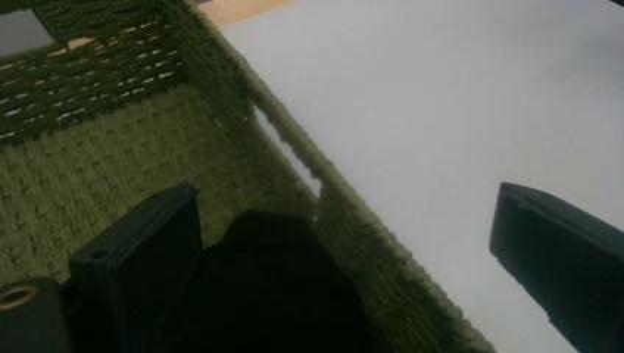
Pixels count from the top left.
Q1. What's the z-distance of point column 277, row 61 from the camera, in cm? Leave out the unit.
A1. 36.6

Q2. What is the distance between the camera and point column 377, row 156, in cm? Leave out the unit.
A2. 29.7

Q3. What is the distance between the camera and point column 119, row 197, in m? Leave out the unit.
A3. 0.248

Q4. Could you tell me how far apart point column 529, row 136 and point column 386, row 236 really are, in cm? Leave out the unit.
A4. 28.2

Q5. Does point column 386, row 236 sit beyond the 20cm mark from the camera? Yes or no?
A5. no

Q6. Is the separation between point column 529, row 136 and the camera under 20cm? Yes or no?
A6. no

